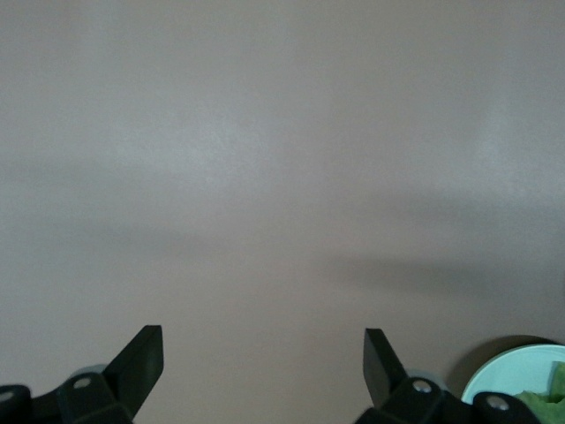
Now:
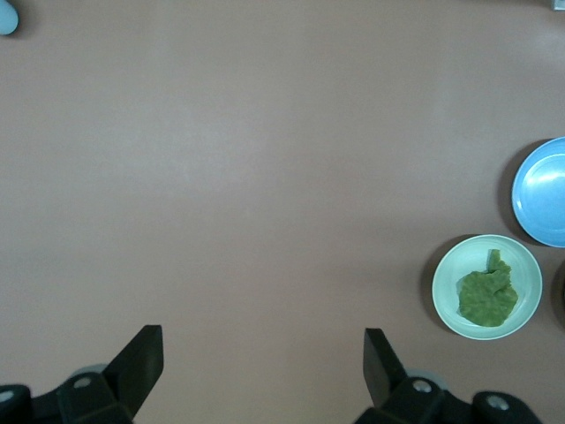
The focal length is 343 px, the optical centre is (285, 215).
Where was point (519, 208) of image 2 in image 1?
out of view
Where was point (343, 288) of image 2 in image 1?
[327, 391]
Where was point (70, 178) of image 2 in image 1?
out of view
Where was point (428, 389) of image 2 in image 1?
on the gripper
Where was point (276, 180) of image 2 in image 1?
[240, 235]
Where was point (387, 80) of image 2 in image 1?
[412, 98]
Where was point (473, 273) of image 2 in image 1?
[525, 394]
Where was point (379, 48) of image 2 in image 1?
[402, 47]
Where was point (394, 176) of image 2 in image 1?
[412, 241]
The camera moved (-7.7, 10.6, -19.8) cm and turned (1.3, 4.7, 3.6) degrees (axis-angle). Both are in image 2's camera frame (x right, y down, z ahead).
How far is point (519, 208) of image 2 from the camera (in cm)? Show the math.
Same point in image 1: out of view, so can't triangulate
Depth ≈ 61.6 cm
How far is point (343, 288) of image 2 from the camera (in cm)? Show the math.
Same point in image 1: (327, 391)
Lens distortion: small
With the camera's turn undone = (327, 391) rotated by (-1.3, -4.7, -3.6) degrees = (310, 397)
Parallax in y = 397 − 288 = 109 px
Pixels from centre = 397 − 215 = 182 px
Depth = (focal length × move down − pixels from centre × move ahead) / parallax = (343 × 10.6 − 182 × (-19.8)) / 109 = (3635.8 − (-3603.6)) / 109 = 7239.4 / 109 = 66.4 cm
